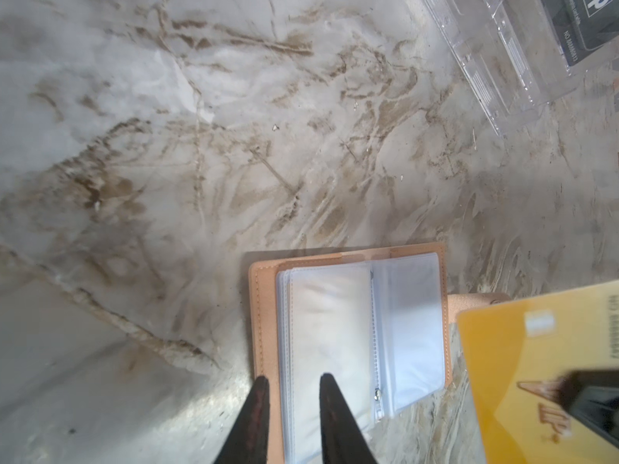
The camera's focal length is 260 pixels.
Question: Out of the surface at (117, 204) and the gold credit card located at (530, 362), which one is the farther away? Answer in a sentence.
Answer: Between the gold credit card located at (530, 362) and the surface at (117, 204), the one that lies farther from the camera is the gold credit card located at (530, 362).

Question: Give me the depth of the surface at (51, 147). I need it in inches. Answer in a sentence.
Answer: The depth of the surface at (51, 147) is 3.6 in.

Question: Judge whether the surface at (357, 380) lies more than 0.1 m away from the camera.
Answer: Yes.

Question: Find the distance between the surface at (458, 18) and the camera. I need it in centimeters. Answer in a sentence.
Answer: The distance from the camera to the surface at (458, 18) is 23.5 cm.

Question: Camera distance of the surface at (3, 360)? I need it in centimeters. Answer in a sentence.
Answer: The camera sees the surface at (3, 360) at a depth of 8.0 cm.

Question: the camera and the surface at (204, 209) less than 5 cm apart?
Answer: No.

